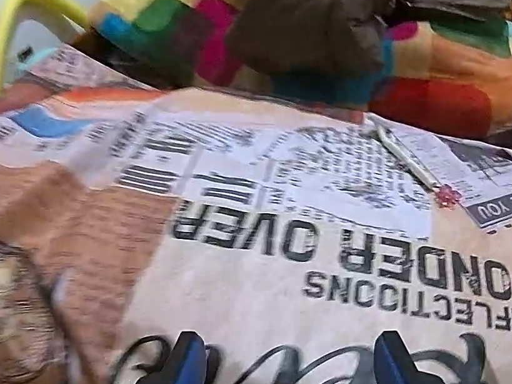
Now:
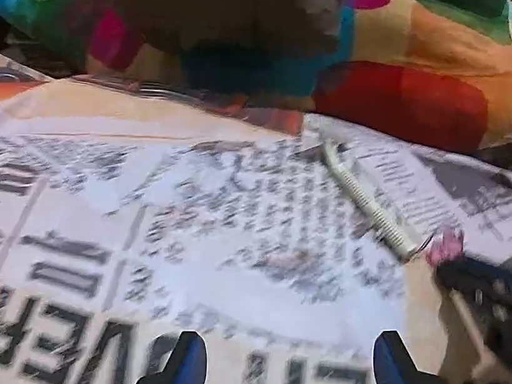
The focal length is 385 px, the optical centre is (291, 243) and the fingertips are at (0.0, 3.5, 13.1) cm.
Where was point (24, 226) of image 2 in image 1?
[193, 170]
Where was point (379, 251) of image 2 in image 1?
[414, 185]
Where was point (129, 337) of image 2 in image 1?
[274, 220]
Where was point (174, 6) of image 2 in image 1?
[275, 42]
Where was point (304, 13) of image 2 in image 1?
[360, 48]
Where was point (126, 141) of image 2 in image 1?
[250, 126]
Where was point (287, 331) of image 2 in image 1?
[362, 221]
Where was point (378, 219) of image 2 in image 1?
[413, 169]
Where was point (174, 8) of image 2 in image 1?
[275, 43]
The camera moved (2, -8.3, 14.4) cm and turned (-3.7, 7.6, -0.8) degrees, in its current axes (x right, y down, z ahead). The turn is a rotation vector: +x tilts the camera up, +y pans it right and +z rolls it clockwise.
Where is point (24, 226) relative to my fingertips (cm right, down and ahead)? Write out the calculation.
Same point in image 1: (193, 170)
Lens distortion: too large to triangulate
Estimated depth: about 18.6 cm
Right of the camera: about -15.7 cm
Down from the camera: about -1.0 cm
Offset = (right, down, depth) - fingertips = (-15.7, -1.0, 18.6) - (0.0, 3.5, 13.1) = (-15.7, -4.5, 5.5) cm
Between the fingers? no
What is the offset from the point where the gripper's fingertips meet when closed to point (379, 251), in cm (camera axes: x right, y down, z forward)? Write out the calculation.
Same point in image 1: (414, 185)
Lens distortion: small
With the camera's turn undone = (414, 185) rotated by (3.7, -7.6, 0.8) degrees = (362, 163)
Shift in y = 163 - 251 = -88 px
Pixels from centre = 163 - 243 = -80 px
Depth = (focal length * move down - pixels from centre * move ahead) / shift = (385 * (-8.3) - (-80) * 14.4) / (-88) = (-3195.5 - (-1152)) / (-88) = -2043.5 / (-88) = 23.2 cm
Right of the camera = (x - centre x) * depth / focal length = (379 - 291) * 23.2 / 385 = 5.3 cm
Down from the camera = (y - centre y) * depth / focal length = (251 - 243) * 23.2 / 385 = 0.5 cm
Offset = (right, down, depth) - fingertips = (5.3, 0.5, 23.2) - (0.0, 3.5, 13.1) = (5.3, -3.0, 10.1) cm
Between the fingers? no
